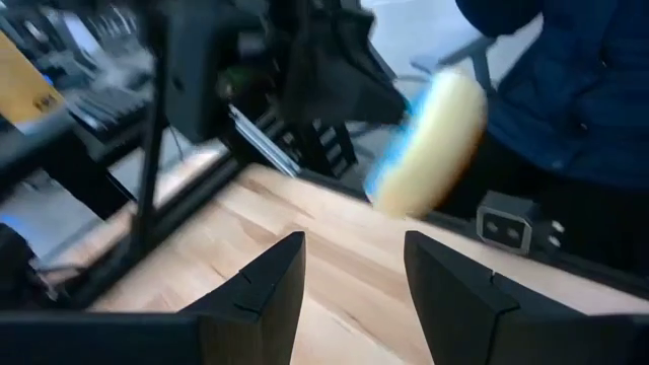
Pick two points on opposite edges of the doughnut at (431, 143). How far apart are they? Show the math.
True size ~ 7.3 cm
Opposite edges: (387, 213), (476, 81)
Size in pixels = sqrt((476 - 387)**2 + (213 - 81)**2) = 159 px
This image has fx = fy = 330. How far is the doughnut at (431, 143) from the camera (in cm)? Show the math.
Distance = focal length * true size / size in pixels = 330 * 7.3 / 159 = 15.2 cm
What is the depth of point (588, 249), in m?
0.56
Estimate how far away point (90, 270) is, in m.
0.48
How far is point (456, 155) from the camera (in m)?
0.14
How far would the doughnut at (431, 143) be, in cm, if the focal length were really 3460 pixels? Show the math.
Distance = focal length * true size / size in pixels = 3460 * 7.3 / 159 = 158.9 cm
